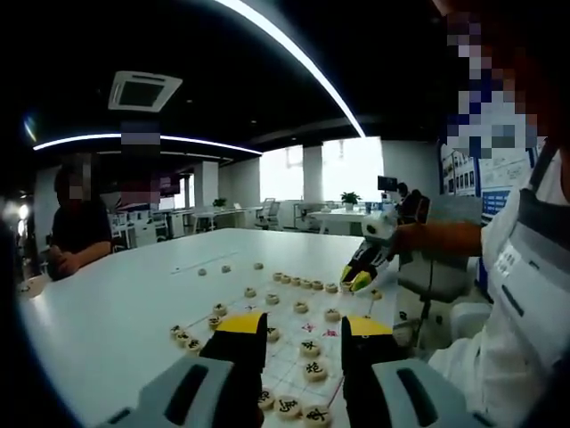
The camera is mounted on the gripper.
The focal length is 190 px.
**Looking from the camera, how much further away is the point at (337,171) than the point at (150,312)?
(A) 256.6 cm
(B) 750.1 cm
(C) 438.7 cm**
(C)

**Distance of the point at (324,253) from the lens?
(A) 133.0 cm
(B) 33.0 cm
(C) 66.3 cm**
(C)

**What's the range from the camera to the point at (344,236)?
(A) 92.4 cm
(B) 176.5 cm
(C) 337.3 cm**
(A)

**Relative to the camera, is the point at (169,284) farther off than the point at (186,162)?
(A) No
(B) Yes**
(A)

